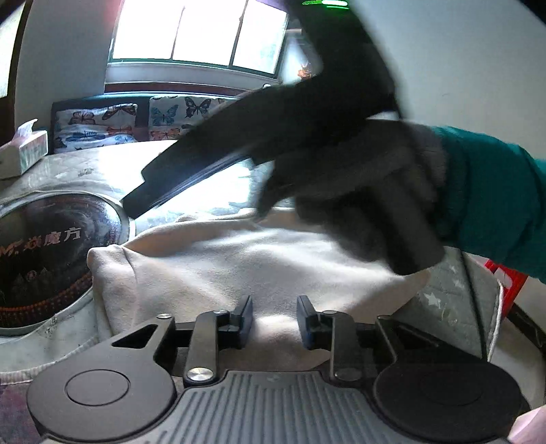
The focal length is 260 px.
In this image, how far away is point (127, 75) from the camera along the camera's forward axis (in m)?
1.71

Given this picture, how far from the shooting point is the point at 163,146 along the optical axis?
49.1 cm

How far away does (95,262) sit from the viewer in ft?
0.49

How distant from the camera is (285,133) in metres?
0.10

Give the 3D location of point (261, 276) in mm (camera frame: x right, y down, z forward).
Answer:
(-8, 28, 188)

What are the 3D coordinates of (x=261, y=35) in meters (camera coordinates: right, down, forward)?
(-0.134, -2.408, 2.282)

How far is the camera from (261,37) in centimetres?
230.4

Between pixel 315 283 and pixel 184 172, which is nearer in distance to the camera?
pixel 184 172

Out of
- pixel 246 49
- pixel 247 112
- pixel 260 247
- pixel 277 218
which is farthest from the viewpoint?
pixel 246 49

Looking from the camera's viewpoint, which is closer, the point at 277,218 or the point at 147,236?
the point at 147,236

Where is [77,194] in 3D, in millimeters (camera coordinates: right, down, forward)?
(-266, -61, 267)

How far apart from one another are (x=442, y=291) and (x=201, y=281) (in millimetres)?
265

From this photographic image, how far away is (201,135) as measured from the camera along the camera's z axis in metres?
0.09

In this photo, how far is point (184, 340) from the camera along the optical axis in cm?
9.5

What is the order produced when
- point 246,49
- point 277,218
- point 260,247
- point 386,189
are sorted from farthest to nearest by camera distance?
point 246,49, point 277,218, point 260,247, point 386,189

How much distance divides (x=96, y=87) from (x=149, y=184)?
195.9 cm

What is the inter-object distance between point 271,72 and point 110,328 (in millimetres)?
3312

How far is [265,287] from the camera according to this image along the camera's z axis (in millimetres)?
181

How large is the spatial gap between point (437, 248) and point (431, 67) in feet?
7.18

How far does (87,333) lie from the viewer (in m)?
0.13

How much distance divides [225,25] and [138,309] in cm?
304.5

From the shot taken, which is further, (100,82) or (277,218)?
(100,82)

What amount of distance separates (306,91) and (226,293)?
132 mm
